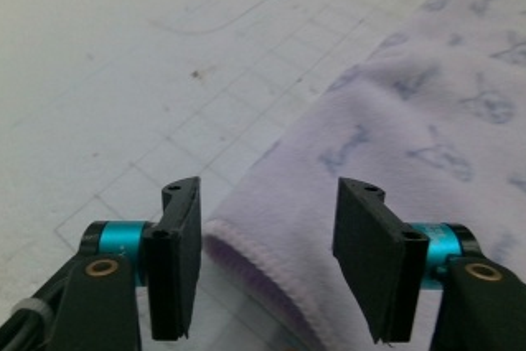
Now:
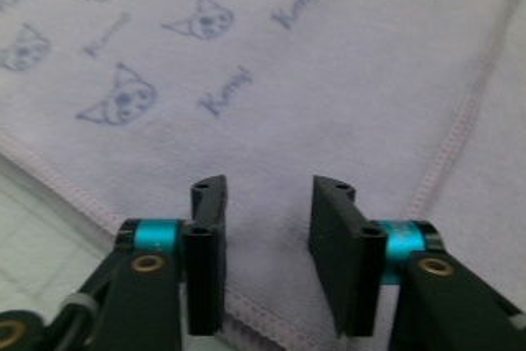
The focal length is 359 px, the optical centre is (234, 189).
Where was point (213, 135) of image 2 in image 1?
hidden
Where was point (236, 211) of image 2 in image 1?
hidden
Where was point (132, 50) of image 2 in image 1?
[272, 113]
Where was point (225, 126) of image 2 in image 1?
hidden
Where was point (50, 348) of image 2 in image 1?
on the gripper
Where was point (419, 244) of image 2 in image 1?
on the gripper
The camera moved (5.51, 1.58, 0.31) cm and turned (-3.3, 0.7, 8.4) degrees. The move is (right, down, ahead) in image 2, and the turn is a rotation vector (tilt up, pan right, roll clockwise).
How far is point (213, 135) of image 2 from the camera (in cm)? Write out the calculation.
Same point in image 1: hidden, so can't triangulate
Depth: about 12.9 cm
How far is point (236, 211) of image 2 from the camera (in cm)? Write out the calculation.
Same point in image 1: hidden, so can't triangulate
Depth: about 10.8 cm
